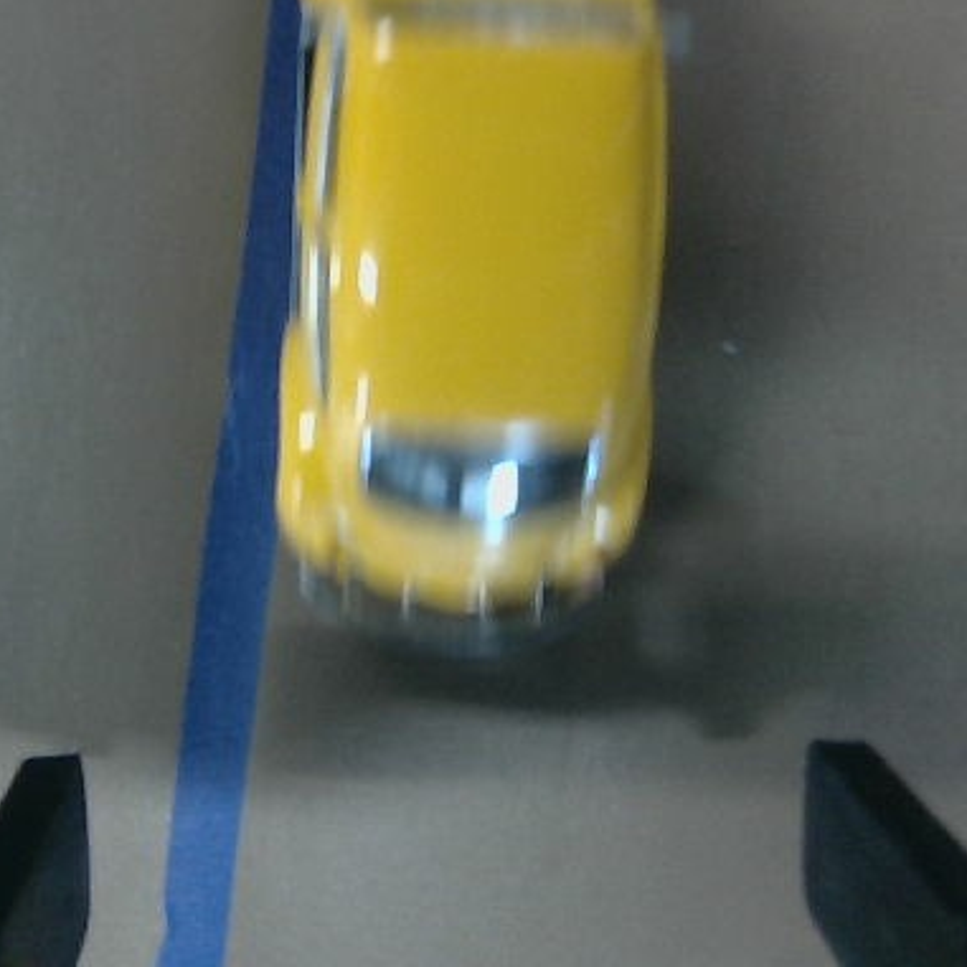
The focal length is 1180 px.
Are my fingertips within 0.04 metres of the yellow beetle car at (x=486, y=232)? Nope.
